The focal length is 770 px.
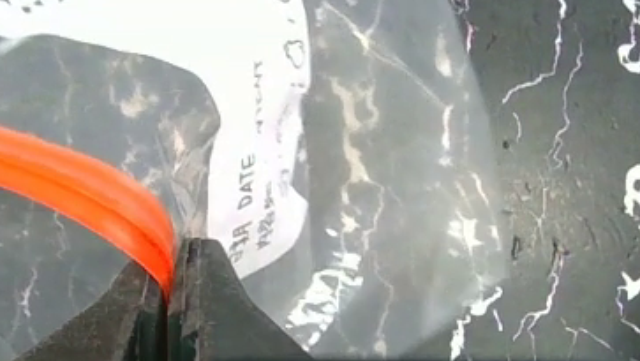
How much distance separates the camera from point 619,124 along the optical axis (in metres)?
0.439

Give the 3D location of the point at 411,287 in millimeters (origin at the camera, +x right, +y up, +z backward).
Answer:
(45, -55, -403)

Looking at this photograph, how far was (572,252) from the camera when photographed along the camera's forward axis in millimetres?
430

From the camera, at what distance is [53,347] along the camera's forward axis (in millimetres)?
89

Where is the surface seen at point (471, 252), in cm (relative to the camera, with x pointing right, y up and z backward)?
(7.8, -3.8, -42.1)

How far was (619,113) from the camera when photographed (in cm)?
44.0

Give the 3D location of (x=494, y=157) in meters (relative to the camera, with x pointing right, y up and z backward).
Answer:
(0.094, 0.013, -0.438)

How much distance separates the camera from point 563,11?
0.449 m

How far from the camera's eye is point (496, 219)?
16.97 inches

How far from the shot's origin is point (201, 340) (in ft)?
0.302

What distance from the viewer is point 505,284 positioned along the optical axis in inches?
16.85

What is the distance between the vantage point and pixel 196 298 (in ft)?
0.356
